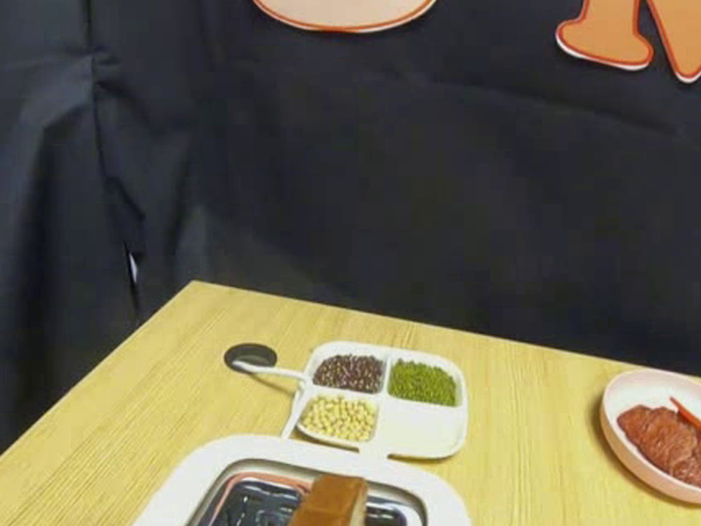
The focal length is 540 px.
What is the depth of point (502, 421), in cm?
48.6
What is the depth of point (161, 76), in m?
0.732
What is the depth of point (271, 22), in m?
0.623
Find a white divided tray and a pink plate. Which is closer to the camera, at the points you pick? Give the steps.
White divided tray: pixel (421, 430), depth ≈ 44.8 cm
Pink plate: pixel (647, 389), depth ≈ 49.9 cm
Compare the depths: 44.8 < 49.9
Answer: white divided tray
